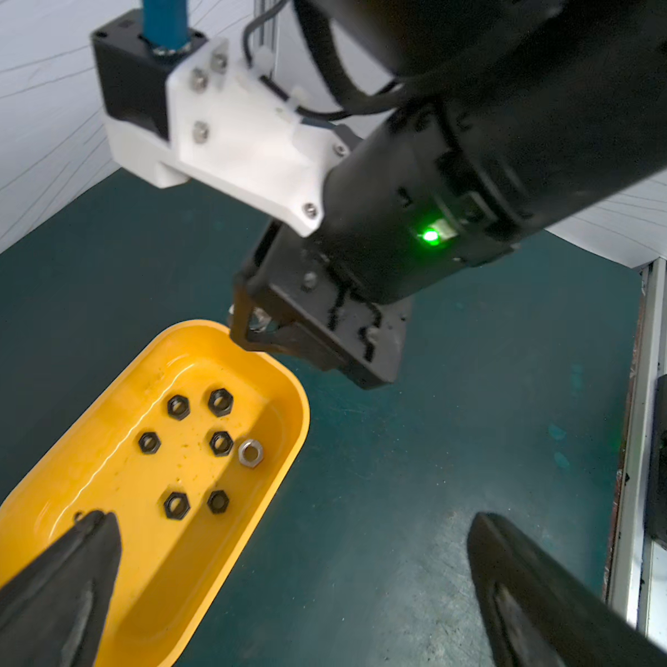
<question>Q: how far are the fingertips from the yellow storage box @ (135, 548)? (in mm)</question>
<answer>292 millimetres</answer>
